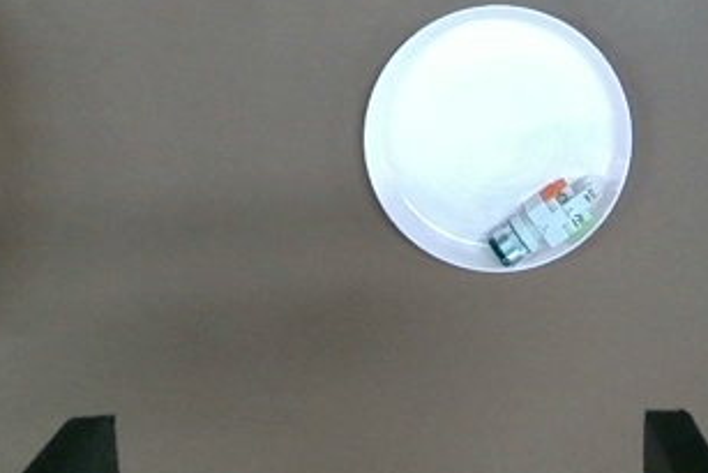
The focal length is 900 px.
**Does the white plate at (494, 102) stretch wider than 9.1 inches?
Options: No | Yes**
No

